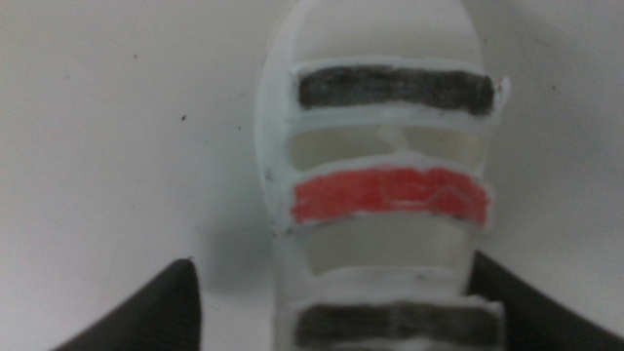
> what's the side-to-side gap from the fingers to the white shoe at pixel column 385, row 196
right: 10 millimetres
